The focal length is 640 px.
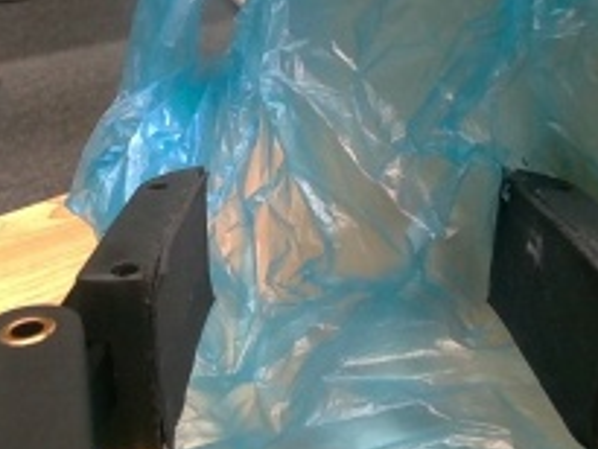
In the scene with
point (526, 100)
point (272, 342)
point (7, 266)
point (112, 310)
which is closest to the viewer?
point (112, 310)

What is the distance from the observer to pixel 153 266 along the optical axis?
0.07 m

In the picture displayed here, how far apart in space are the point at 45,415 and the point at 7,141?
136.9cm

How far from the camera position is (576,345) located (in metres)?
0.08

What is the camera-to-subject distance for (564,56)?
0.294 ft

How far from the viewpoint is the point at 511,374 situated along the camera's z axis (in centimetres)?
10.8

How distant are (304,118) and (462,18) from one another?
0.03 meters

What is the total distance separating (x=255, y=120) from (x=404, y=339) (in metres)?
0.05

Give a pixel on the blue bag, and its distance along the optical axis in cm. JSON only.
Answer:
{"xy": [371, 53], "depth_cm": 10.0}

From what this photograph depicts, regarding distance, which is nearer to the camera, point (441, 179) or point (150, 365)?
point (150, 365)

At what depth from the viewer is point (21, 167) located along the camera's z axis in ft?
4.07

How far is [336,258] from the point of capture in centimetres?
11.2

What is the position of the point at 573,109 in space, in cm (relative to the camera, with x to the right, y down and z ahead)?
(4.0, -1.7, 9.1)

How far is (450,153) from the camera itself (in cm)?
10.0

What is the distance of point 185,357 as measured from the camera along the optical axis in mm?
85

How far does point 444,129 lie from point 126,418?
0.203 ft

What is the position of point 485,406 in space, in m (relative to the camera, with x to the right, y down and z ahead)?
(0.032, 0.031, 0.111)

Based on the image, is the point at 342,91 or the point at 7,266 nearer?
the point at 342,91
